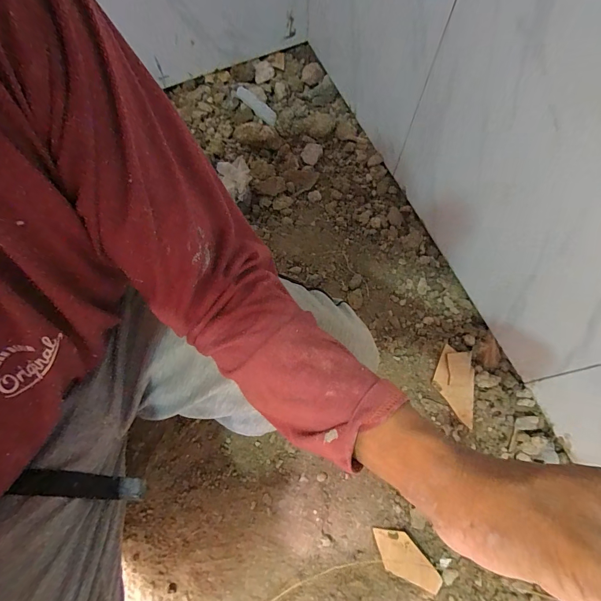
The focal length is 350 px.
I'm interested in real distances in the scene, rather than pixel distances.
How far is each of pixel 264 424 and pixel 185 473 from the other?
0.311 metres

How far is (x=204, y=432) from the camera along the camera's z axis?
62.3cm

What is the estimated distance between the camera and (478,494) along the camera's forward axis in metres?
0.184

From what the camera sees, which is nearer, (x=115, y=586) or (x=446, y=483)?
(x=446, y=483)

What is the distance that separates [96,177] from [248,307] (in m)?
0.133

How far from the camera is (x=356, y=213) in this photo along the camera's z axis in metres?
0.770

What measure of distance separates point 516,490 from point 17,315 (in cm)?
29.6

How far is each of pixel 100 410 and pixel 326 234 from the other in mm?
532

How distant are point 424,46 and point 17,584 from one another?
116.4cm

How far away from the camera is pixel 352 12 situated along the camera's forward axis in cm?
90.6

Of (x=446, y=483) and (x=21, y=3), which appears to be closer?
(x=21, y=3)

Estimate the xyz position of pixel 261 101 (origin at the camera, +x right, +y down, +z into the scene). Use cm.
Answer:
(-10.1, -51.3, 90.2)

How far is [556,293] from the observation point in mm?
497

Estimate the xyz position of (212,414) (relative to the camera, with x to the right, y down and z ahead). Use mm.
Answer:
(-100, 129, 395)

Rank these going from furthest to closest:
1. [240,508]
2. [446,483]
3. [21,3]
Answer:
[240,508] > [446,483] > [21,3]

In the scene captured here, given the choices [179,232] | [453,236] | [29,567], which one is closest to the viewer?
[179,232]

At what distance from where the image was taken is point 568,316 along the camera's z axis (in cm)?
48.6

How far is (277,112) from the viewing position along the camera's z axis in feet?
3.014

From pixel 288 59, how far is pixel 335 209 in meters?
0.527

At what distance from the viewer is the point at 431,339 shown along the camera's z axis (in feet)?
2.188

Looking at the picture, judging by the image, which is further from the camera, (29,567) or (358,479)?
(358,479)

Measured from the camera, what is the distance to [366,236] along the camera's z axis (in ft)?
2.483

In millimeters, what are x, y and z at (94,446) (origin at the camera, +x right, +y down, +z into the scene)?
(-221, 156, 375)
